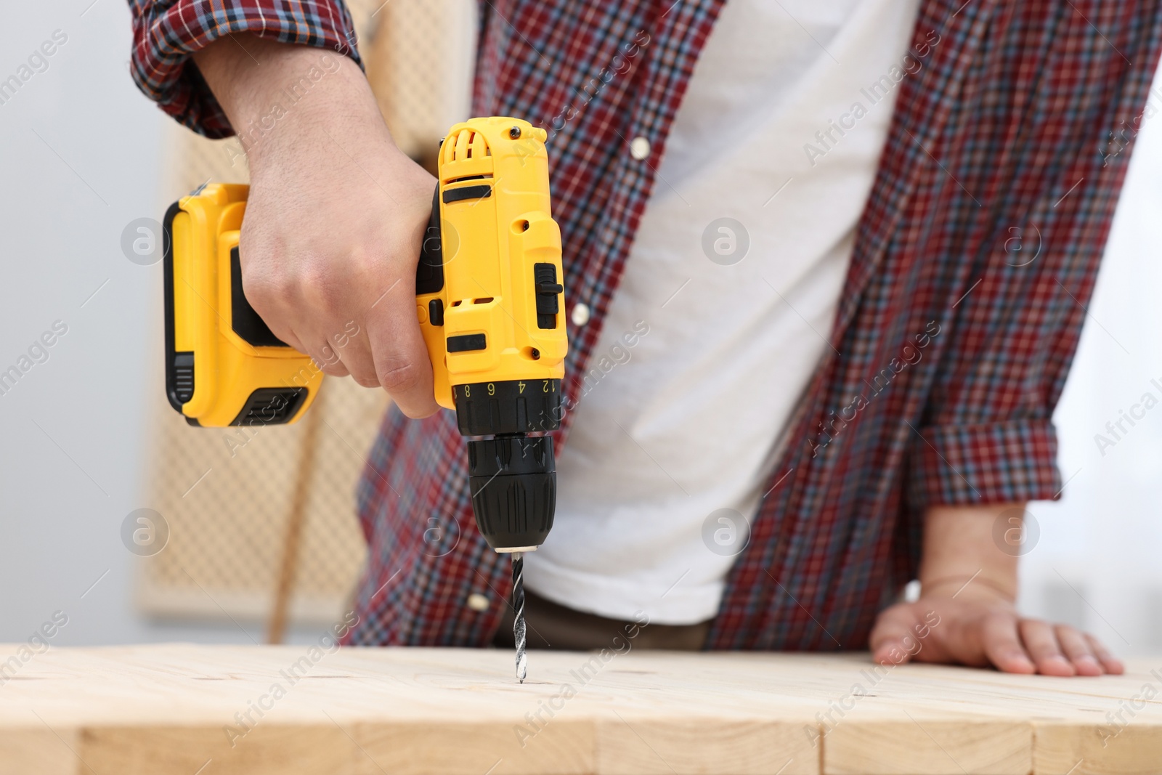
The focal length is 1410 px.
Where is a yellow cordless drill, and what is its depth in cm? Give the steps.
Location: (452, 311)
Opposite edges: (168, 284), (563, 354)
Apparent span = √((563 − 168)² + (354 − 284)²) = 401 px
Real span ≈ 17.8 cm
Distance = focal length × real span / apparent span = 1410 × 17.8 / 401 = 62.6 cm
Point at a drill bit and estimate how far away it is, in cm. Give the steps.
Location: (518, 615)
Opposite edges: (517, 552), (521, 682)
Apparent span = √((521 − 517)² + (682 − 552)²) = 130 px
Real span ≈ 6.1 cm
Distance = focal length × real span / apparent span = 1410 × 6.1 / 130 = 66.2 cm
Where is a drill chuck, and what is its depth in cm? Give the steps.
Location: (511, 458)
Opposite edges: (505, 380), (517, 548)
Apparent span = √((517 − 505)² + (548 − 380)²) = 168 px
Real span ≈ 7.5 cm
Distance = focal length × real span / apparent span = 1410 × 7.5 / 168 = 62.9 cm
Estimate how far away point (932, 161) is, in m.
0.865
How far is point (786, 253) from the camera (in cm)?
86.1
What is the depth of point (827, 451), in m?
0.877
